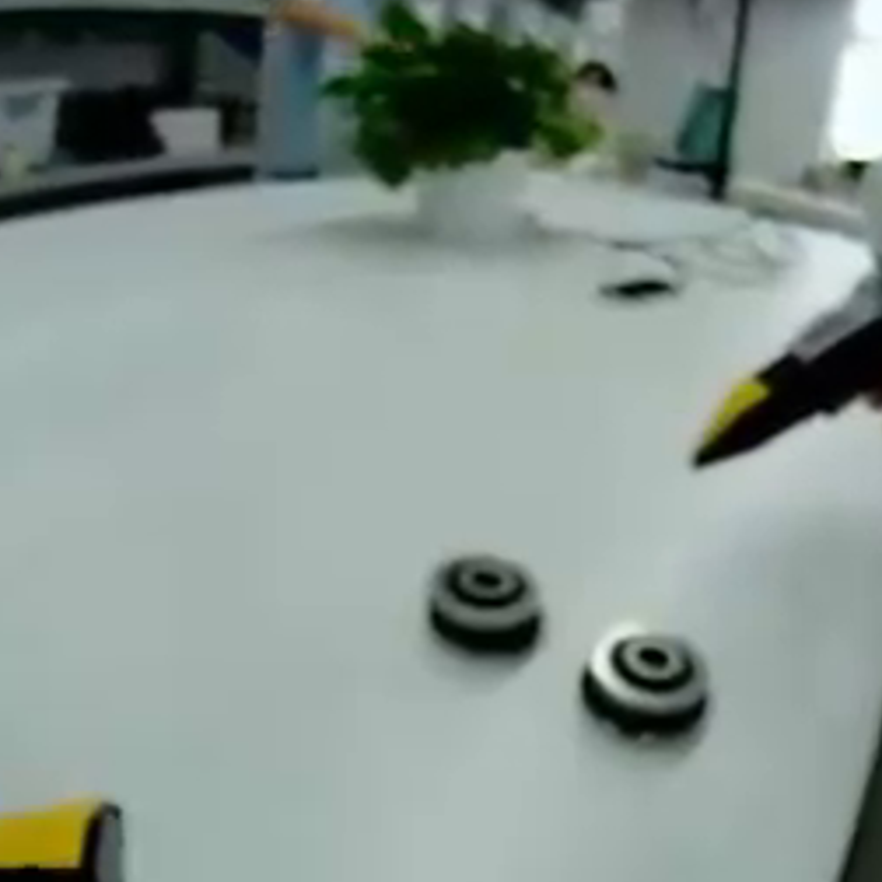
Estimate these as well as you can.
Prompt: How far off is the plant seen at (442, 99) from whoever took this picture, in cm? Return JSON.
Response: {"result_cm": 81.8}

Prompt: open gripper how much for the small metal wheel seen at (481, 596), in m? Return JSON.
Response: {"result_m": 0.040}

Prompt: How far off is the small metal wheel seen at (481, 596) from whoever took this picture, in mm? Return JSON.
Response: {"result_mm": 263}

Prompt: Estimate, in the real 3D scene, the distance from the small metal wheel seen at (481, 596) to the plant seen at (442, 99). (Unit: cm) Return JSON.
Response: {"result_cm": 73.7}

